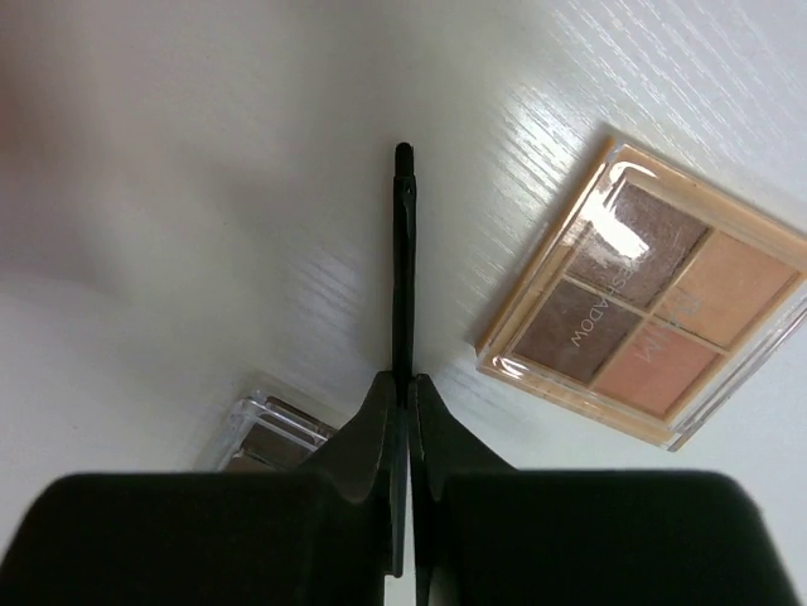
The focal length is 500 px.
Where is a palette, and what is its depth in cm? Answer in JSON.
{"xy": [650, 342], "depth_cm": 13.4}
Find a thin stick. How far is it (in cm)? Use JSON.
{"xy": [405, 253], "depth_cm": 12.5}
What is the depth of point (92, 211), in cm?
12.6
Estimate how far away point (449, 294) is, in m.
0.13
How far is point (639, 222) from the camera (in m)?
0.12
